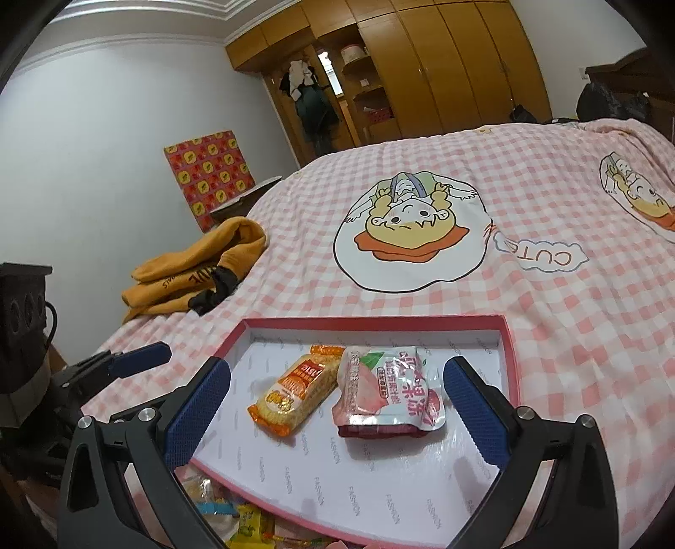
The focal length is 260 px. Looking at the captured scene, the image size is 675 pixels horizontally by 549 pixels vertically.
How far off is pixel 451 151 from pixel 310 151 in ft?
9.828

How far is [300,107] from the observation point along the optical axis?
8.024 ft

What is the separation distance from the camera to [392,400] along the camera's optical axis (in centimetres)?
15.7

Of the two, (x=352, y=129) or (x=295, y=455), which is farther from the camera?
(x=352, y=129)

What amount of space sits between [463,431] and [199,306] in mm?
484

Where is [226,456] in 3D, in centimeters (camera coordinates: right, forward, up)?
(-10.1, 18.1, -15.6)

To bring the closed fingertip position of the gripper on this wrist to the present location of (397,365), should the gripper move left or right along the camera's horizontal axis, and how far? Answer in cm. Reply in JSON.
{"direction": "right", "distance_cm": 4.2}

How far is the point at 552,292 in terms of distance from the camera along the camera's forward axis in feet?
0.677

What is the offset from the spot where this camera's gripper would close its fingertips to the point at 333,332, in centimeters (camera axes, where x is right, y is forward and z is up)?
(-0.6, 12.7, -1.2)

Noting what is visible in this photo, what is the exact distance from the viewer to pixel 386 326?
229 mm

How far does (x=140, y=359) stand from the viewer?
159 mm

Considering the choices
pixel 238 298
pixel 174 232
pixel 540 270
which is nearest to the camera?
pixel 540 270

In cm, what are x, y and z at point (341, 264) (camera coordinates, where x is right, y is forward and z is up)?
(0.5, 40.2, 3.0)

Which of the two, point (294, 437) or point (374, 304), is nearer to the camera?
point (294, 437)

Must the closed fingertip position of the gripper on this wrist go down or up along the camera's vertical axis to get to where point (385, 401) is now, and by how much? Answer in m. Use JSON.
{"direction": "down", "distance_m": 0.041}

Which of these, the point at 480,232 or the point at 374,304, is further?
the point at 480,232

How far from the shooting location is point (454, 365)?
0.100 m

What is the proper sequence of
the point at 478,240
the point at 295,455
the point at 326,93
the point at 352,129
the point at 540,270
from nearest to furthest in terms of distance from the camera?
1. the point at 295,455
2. the point at 540,270
3. the point at 478,240
4. the point at 326,93
5. the point at 352,129

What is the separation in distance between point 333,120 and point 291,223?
260.0 cm

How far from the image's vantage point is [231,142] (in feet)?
7.033

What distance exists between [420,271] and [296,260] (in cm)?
22.3

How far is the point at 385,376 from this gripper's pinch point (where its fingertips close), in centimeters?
6.3

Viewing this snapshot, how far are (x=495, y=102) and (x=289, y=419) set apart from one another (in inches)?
108.79

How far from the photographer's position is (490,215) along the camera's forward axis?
364 mm

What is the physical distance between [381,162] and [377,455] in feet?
2.018

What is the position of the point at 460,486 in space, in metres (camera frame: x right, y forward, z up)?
(0.078, 0.113, -0.128)

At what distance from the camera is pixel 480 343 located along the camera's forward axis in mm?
196
